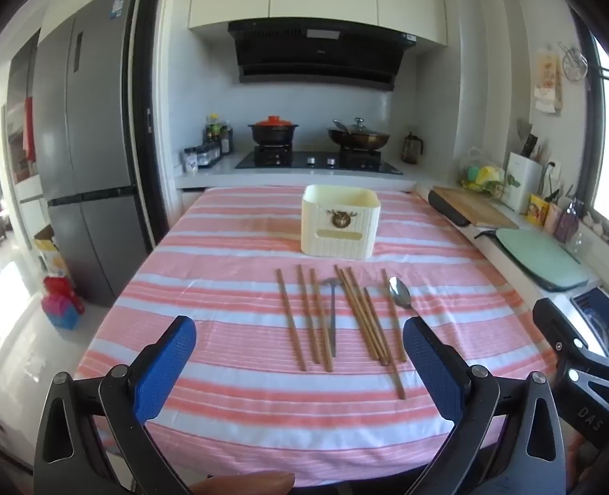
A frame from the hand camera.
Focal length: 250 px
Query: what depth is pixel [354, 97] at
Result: 1.261 m.
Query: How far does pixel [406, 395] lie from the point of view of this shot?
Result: 0.259 m.
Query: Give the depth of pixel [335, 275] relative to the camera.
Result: 0.484 m.
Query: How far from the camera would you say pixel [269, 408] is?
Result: 0.248 m.
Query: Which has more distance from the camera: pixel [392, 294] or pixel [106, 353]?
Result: Pixel [392, 294].
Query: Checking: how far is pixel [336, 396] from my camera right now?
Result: 0.265 m.
